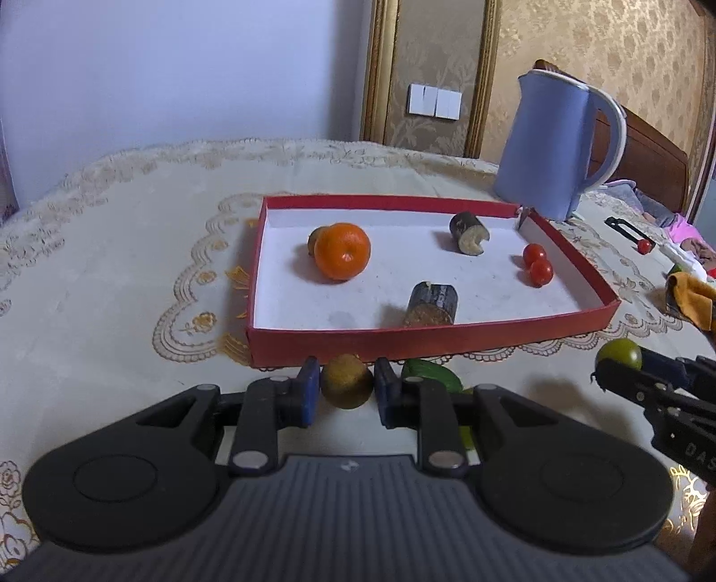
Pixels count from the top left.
(1) After rotating the image a quarter turn to the left, would the green tomato @ (622,350) sit below or above the orange fruit @ (341,251)?
Solution: above
(2) If the arm adds an item to the right end of the row formed by the green tomato @ (622,350) and the small brown round fruit @ (347,378), which one does it go next to, the small brown round fruit @ (347,378) or the green tomato @ (622,350)?
Solution: the green tomato
(3) Someone faces the lens and wants the small brown round fruit @ (347,378). Starting from the cherry tomato @ (540,271), which way should they reach, their left or right?
Solution: right
(4) With view-space z negative in front of the camera, would the small brown round fruit @ (347,378) or the cherry tomato @ (540,271) have a z of greater magnitude? Answer the small brown round fruit @ (347,378) or the cherry tomato @ (540,271).
Solution: the cherry tomato
(5) Which side of the cherry tomato @ (540,271), left or right in the image, would need padding to protect it from a sideways knock against the orange fruit @ (341,251)?
Solution: left
